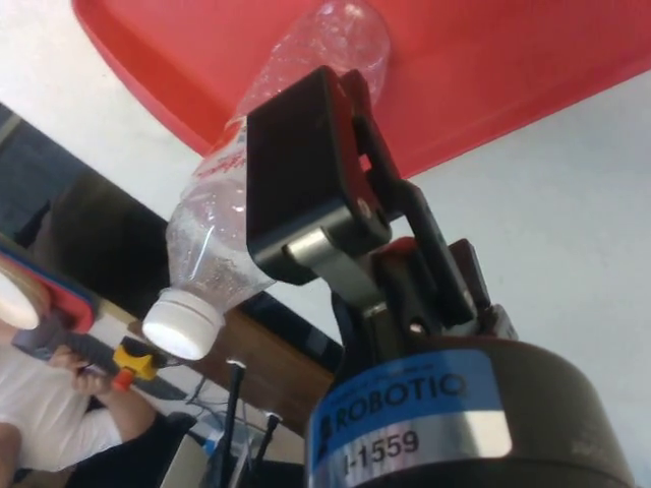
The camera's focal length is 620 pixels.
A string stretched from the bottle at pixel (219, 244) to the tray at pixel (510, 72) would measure 20.7 centimeters.
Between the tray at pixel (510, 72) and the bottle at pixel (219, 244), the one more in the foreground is the bottle.
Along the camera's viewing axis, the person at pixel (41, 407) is 157.7 centimeters out.
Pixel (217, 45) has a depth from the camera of 44.6 centimeters.
